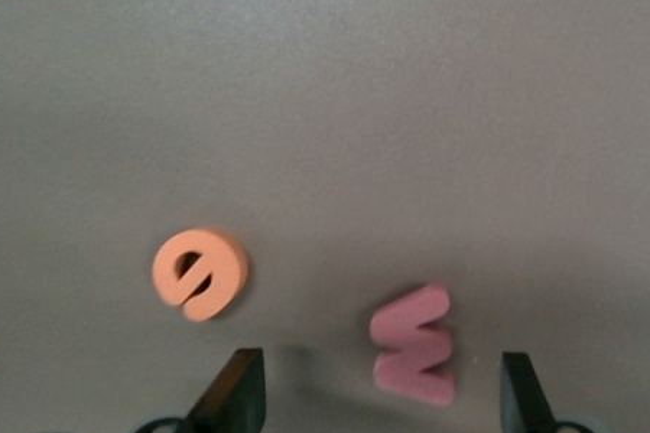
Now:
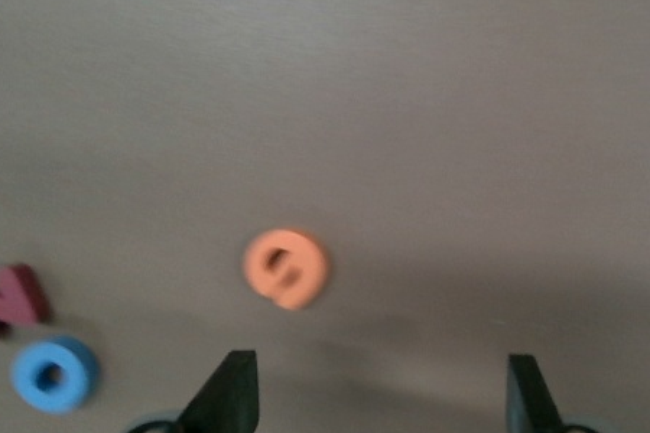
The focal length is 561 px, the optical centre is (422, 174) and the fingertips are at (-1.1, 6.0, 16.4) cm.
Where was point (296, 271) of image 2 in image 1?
[210, 277]
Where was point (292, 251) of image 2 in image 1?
[206, 254]
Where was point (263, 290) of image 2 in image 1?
[170, 299]
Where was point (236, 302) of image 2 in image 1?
[137, 312]
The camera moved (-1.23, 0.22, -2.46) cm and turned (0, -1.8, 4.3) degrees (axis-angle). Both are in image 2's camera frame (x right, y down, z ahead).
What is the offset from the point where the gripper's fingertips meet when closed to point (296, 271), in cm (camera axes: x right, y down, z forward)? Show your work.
Same point in image 1: (210, 277)
Lens distortion: small
Corrected for the turn = (210, 277) rotated by (0, 1.8, -4.3) degrees = (238, 291)
Parallax in x = 238 − 296 = -58 px
Pixels from centre = 238 − 422 = -184 px
Depth = (focal length × move right − pixels from centre × move ahead) / parallax = (561 × (-1.23) − (-184) × (-2.46)) / (-58) = (-690.03 − 452.64) / (-58) = -1142.67 / (-58) = 19.7 cm
Right of the camera = (x − centre x) × depth / focal length = (296 − 422) × 19.7 / 561 = -4.4 cm
Down from the camera = (y − centre y) × depth / focal length = (271 − 174) × 19.7 / 561 = 3.4 cm
Offset = (right, down, depth) − fingertips = (-4.4, 3.4, 19.7) − (-1.1, 6.0, 16.4) = (-3.3, -2.6, 3.3) cm
Between the fingers? no
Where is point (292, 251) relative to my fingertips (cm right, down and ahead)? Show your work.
Same point in image 1: (206, 254)
Lens distortion: small
Corrected for the turn = (206, 254) rotated by (0, 1.8, -4.3) degrees = (232, 268)
Parallax in x = 232 − 292 = -60 px
Pixels from centre = 232 − 422 = -190 px
Depth = (focal length × move right − pixels from centre × move ahead) / parallax = (561 × (-1.23) − (-190) × (-2.46)) / (-60) = (-690.03 − 467.4) / (-60) = -1157.43 / (-60) = 19.3 cm
Right of the camera = (x − centre x) × depth / focal length = (292 − 422) × 19.3 / 561 = -4.5 cm
Down from the camera = (y − centre y) × depth / focal length = (251 − 174) × 19.3 / 561 = 2.6 cm
Offset = (right, down, depth) − fingertips = (-4.5, 2.6, 19.3) − (-1.1, 6.0, 16.4) = (-3.4, -3.4, 2.9) cm
Between the fingers? no
